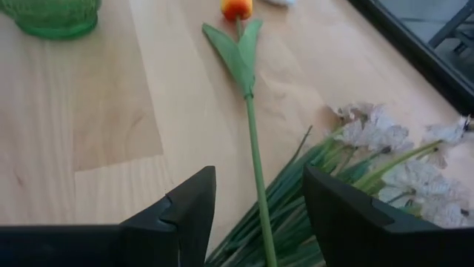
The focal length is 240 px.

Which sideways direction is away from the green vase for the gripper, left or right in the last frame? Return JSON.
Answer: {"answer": "right"}
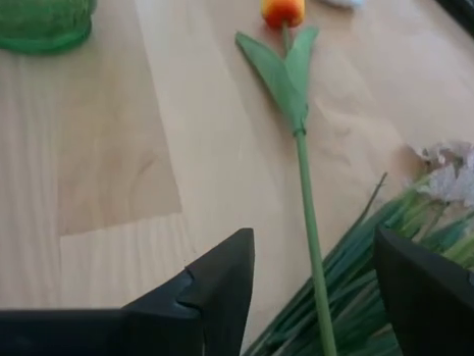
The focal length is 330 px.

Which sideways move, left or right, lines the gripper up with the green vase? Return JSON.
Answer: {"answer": "left"}
